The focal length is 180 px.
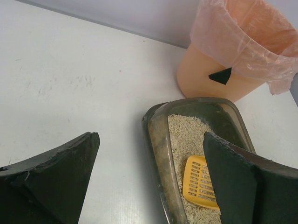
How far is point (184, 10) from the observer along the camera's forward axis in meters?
0.579

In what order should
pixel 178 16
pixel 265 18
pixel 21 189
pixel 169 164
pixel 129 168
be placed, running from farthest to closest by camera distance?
pixel 178 16
pixel 265 18
pixel 129 168
pixel 169 164
pixel 21 189

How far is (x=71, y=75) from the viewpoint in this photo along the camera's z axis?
45.8 centimetres

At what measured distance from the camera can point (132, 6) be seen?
56.3 centimetres

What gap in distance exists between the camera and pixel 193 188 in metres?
0.401

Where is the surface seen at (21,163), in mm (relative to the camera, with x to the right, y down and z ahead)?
(-59, 23, 84)

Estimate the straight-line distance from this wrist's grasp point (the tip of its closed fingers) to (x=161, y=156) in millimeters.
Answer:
208

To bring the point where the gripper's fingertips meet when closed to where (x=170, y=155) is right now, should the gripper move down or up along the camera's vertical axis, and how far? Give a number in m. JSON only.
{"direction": "down", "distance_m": 0.059}

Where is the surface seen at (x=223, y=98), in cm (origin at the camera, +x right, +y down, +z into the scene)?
(17.9, -3.6, 44.1)

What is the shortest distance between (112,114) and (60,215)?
14.14 inches

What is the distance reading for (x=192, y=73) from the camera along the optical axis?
0.482 meters

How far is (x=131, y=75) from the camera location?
1.727 feet

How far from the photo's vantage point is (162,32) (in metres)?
0.645

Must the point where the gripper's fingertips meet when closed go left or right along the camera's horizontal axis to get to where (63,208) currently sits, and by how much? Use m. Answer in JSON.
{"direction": "left", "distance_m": 0.045}

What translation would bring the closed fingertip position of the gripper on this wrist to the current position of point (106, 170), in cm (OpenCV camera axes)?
(-8.9, 9.9, 22.9)

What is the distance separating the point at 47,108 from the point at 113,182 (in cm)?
21.5

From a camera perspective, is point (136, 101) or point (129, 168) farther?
point (136, 101)

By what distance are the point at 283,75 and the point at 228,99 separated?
120mm

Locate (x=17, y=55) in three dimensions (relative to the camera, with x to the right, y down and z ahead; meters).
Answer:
(-0.317, -0.141, 0.434)

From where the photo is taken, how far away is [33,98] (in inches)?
15.69

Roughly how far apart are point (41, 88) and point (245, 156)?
1.458 ft

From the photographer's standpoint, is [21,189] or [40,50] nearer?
[21,189]

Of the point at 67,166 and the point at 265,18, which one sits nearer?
the point at 67,166

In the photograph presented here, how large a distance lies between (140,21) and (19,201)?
0.641 m

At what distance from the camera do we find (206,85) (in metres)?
0.467

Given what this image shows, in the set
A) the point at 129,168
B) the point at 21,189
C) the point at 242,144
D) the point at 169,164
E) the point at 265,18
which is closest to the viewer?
the point at 21,189

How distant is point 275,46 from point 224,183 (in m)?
0.517
